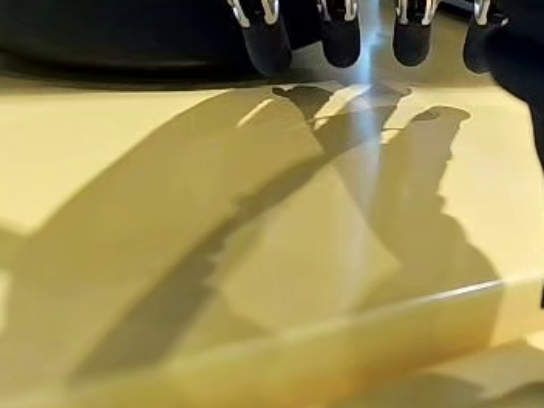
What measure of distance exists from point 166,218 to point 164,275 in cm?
1.9

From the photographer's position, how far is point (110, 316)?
0.09 metres

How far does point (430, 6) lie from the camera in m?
0.14

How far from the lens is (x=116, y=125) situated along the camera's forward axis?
0.15 m

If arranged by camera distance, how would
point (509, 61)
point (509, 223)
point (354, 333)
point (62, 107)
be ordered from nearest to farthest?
point (509, 61) < point (354, 333) < point (509, 223) < point (62, 107)

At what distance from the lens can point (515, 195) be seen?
0.12 metres

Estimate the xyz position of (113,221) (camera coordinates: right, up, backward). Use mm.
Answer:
(-33, -4, -114)

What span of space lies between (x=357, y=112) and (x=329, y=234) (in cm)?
7.6

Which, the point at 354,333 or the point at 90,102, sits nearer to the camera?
the point at 354,333

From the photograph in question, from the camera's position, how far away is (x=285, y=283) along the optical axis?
0.09m

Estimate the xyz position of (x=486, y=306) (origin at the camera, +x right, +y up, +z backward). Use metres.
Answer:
(0.042, -0.021, -0.092)

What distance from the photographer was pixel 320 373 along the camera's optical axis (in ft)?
0.28

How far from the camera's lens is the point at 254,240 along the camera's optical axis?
10.6 cm

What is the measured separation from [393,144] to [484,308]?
6.7 centimetres

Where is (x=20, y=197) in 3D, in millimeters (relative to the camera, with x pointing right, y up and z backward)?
(-55, 2, -123)

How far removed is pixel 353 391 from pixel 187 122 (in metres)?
0.10

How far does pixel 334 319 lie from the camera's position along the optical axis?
0.09 metres

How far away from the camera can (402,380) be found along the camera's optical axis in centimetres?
9.2

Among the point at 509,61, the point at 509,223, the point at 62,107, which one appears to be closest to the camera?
the point at 509,61

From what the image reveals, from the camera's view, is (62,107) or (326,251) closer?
(326,251)

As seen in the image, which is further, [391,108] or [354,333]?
[391,108]

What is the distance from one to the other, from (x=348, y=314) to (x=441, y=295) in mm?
19
